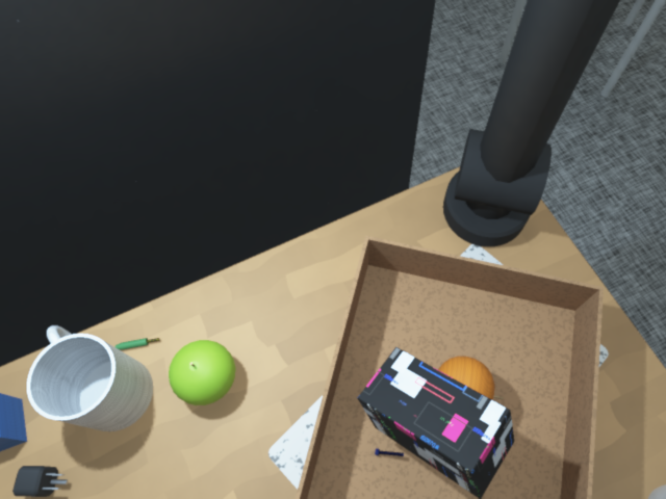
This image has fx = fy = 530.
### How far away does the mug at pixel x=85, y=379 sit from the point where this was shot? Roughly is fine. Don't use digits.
Sixty-one centimetres.

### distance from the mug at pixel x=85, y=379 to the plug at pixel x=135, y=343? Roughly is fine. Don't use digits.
Six centimetres.

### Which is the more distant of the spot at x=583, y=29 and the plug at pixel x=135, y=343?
The plug at pixel x=135, y=343.

